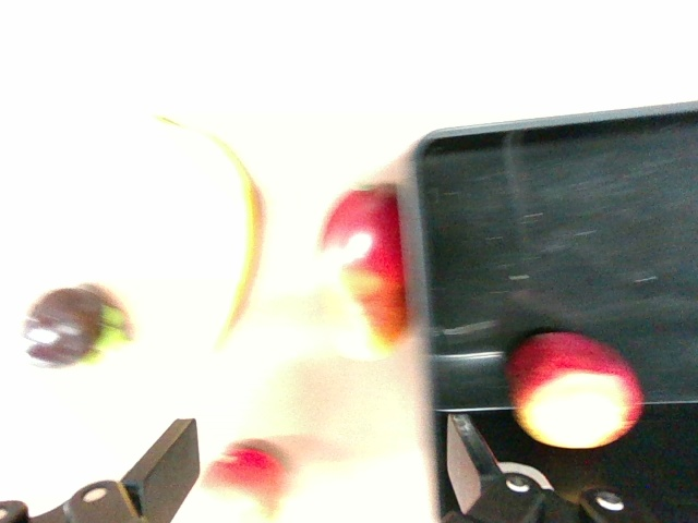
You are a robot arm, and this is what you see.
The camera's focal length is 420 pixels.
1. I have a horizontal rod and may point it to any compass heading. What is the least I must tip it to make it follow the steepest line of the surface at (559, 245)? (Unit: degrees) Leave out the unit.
0
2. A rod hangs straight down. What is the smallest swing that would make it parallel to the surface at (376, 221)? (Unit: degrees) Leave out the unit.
54
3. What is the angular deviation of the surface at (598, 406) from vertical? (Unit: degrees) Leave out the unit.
82
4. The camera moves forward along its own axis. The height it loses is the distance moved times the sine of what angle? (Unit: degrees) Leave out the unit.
69
